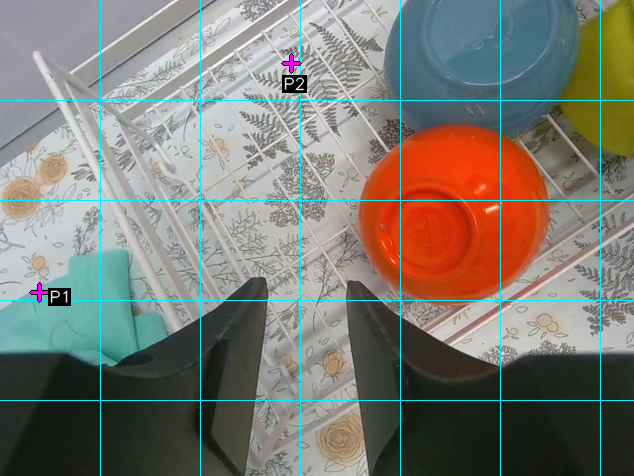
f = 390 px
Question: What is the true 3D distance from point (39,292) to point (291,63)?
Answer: 11.8 inches.

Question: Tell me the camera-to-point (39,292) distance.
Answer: 13.2 inches.

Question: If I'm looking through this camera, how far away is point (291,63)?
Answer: 13.6 inches.

